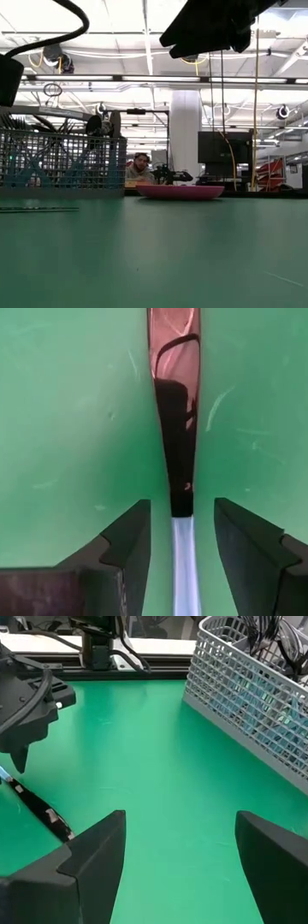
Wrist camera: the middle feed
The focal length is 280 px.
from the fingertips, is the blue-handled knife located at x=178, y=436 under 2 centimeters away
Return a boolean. False
